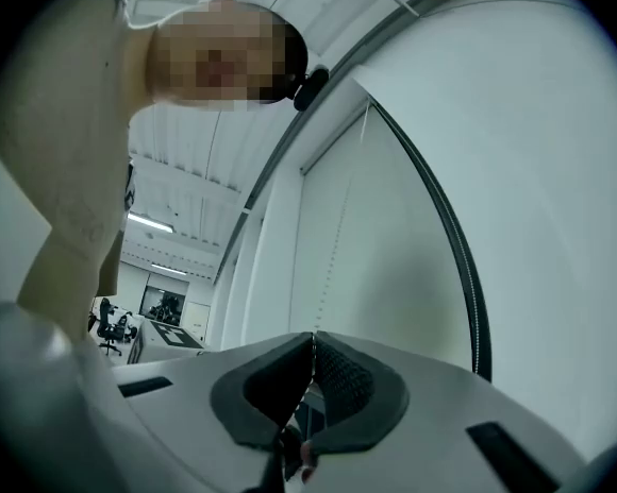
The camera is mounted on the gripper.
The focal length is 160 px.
**The surface at column 232, row 158 and the surface at column 178, row 249: distance? Round it. Use a full sentence.**
The vector from the surface at column 232, row 158 to the surface at column 178, row 249 has a length of 346 centimetres.

**How much distance separates the camera from the surface at column 294, row 245? Round it. Use a full sentence.**
The surface at column 294, row 245 is at a depth of 97 centimetres.

**What's the z-distance of the surface at column 316, row 196 from the camera? Round it. Use a full sentence.**
The z-distance from the camera to the surface at column 316, row 196 is 98 centimetres.

